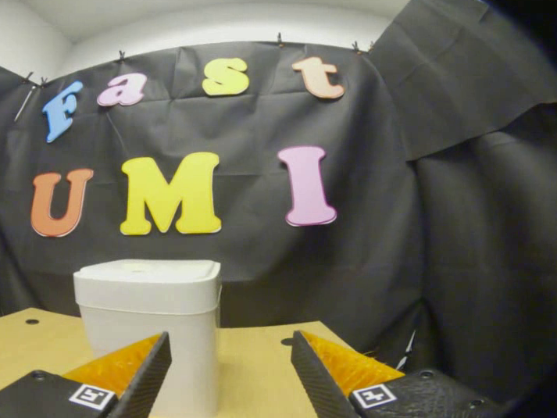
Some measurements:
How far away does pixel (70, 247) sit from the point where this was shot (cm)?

66.0 cm

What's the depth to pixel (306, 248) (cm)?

78.9 cm

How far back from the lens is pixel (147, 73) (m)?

0.857 m

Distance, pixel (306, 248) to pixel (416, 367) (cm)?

79.3 cm

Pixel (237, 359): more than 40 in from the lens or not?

no

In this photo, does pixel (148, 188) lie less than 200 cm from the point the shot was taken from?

yes

